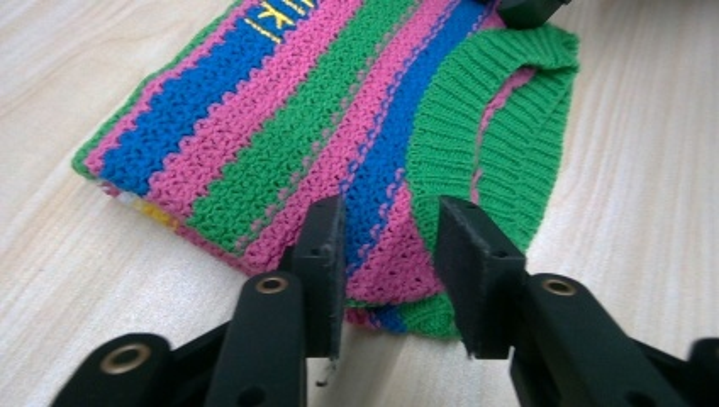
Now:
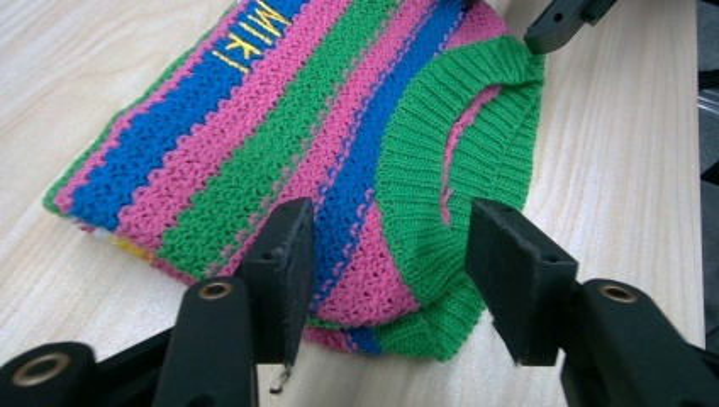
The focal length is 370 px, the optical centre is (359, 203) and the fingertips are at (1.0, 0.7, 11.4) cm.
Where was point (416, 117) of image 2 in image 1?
[450, 95]
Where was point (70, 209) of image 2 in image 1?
[100, 171]
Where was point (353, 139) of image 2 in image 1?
[385, 115]
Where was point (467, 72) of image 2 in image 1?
[502, 51]
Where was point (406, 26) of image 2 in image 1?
[440, 3]
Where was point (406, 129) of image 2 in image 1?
[439, 107]
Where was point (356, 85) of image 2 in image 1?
[389, 60]
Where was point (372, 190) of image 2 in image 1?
[402, 170]
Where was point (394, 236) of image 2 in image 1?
[424, 218]
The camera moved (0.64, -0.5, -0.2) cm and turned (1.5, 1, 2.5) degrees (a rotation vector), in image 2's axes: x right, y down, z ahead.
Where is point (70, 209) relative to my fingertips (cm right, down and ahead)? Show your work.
Match in image 1: (100, 171)
Lens distortion: small
Without the rotation = (100, 171) rotated by (-1.5, -1, -2.5) degrees = (90, 192)
Disparity in x = 90 - 70 = 20 px
Pixels from centre = 90 - 359 = -269 px
Depth = (focal length · move right - pixels from centre · move ahead) / disparity = (370 · 0.64 - (-269) · (-0.2)) / 20 = (236.8 - 53.8) / 20 = 183 / 20 = 9.2 cm
Right of the camera ≈ -7.3 cm
Down from the camera ≈ 0.1 cm
Offset = (right, down, depth) - fingertips = (-7.3, 0.1, 9.2) - (1.0, 0.7, 11.4) = (-8.3, -0.6, -2.2) cm
Between the fingers? no
